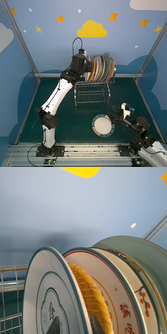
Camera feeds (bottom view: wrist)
**Question:** What forward advance puts the fingertips level with the orange woven plate @ (x=90, y=295)?
**Answer:** 2.6 cm

**Question:** With respect to the gripper, is the orange woven plate @ (x=90, y=295) located on the left or on the right?
**Answer:** right

**Question:** what's the forward distance to the white teal-edged plate @ (x=43, y=282) from the fingertips along the approach axis
**Answer:** 6.9 cm

**Question:** teleop check: sideways distance from claw to the white teal-edged plate @ (x=43, y=282)?
**Answer:** 4.6 cm left

